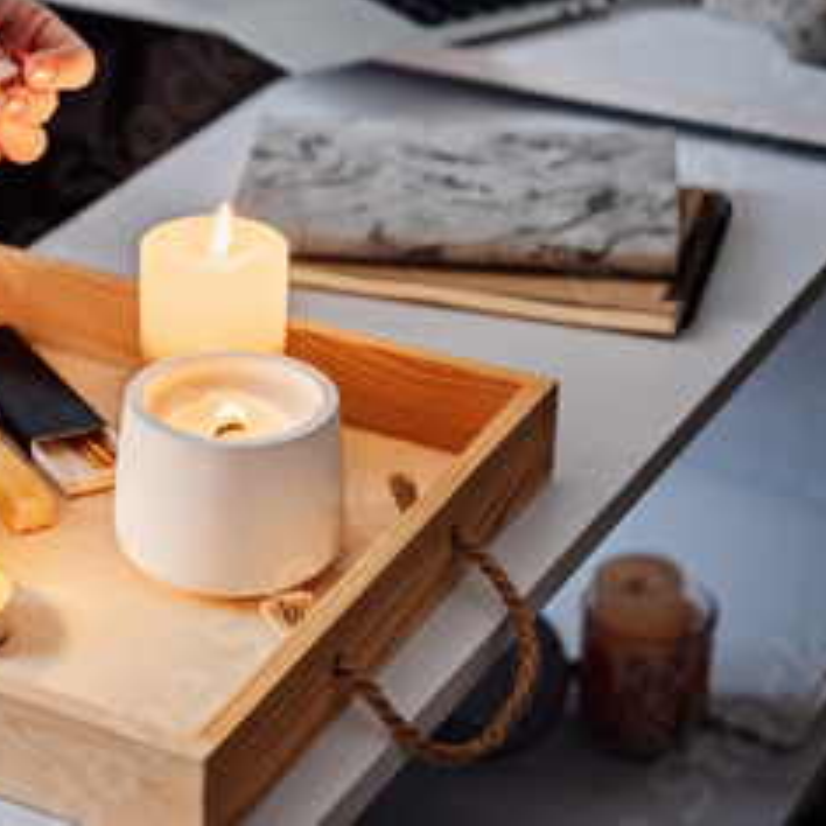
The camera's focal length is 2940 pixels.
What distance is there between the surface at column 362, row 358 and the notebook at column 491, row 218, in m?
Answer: 0.14 m
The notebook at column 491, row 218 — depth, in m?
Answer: 1.31 m
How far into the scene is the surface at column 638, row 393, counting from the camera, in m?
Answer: 1.22 m
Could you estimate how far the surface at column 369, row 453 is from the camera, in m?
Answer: 1.19 m
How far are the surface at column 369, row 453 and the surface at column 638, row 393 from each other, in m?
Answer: 0.12 m
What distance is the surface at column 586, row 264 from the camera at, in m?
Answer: 1.28 m
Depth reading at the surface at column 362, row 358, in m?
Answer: 1.19 m
